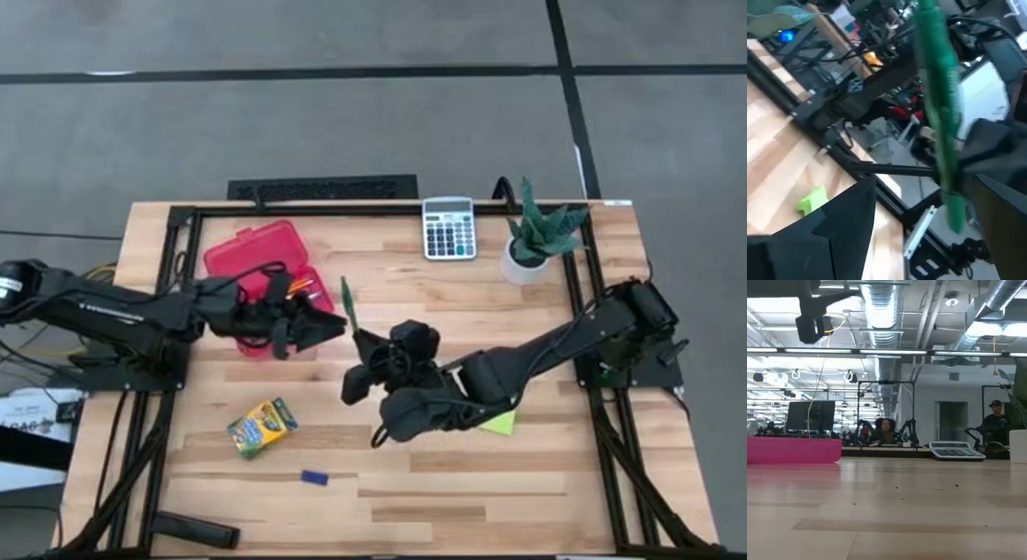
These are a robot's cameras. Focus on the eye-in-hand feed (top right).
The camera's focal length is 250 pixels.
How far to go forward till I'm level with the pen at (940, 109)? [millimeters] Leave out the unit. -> 13
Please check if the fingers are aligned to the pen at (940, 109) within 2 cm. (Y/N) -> N
